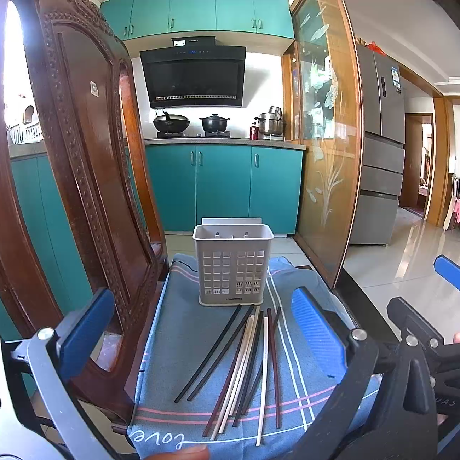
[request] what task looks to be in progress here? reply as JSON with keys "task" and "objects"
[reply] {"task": "putting loose chopsticks into a holder", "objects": ["chopsticks", "plastic basket"]}
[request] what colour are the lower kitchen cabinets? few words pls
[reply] teal green
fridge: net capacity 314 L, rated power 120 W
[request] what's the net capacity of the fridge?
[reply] The fridge's net capacity is 314 L.
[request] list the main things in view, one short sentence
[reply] There's a plastic basket, chopsticks, a blue cloth, a carved wooden chair, teal cabinets, a range hood, pots on a stove and a fridge.
